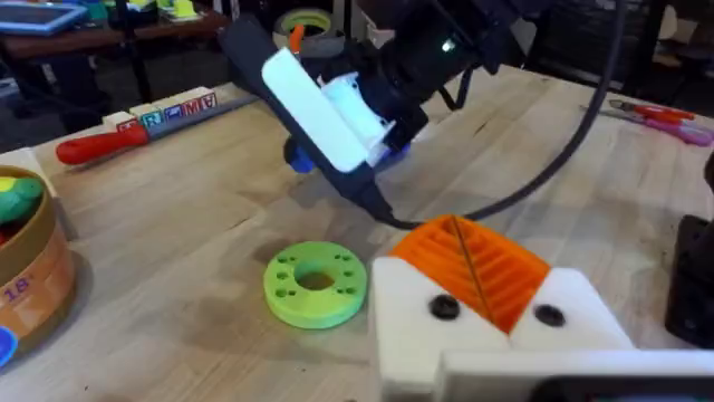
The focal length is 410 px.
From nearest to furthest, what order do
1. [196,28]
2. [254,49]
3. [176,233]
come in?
[254,49]
[176,233]
[196,28]

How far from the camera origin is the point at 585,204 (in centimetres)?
49.5

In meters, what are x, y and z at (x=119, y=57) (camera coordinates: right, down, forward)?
(-1.783, -1.124, 3.093)

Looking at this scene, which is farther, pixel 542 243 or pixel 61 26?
pixel 61 26

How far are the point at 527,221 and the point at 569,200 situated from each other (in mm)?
82

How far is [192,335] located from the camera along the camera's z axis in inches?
12.61

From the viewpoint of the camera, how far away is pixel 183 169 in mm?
505

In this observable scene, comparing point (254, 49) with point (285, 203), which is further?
point (285, 203)

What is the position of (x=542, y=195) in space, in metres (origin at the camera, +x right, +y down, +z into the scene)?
(0.235, -0.011, 0.505)

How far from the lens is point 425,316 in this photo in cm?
10.8

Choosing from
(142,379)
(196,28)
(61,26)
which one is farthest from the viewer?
(196,28)

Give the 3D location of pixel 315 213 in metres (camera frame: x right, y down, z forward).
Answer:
(-0.043, 0.010, 0.451)

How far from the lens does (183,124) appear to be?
585mm

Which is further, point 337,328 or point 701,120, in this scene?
point 701,120

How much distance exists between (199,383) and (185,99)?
439 millimetres

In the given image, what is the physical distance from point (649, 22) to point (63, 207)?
1.741 m

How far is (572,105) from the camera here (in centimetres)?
74.6

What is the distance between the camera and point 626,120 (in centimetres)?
70.5

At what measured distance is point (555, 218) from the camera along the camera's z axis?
46.9 centimetres

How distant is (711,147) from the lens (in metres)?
0.637

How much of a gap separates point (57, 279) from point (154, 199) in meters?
0.166

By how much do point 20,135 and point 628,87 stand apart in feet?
8.925

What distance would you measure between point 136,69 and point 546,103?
30.23 inches
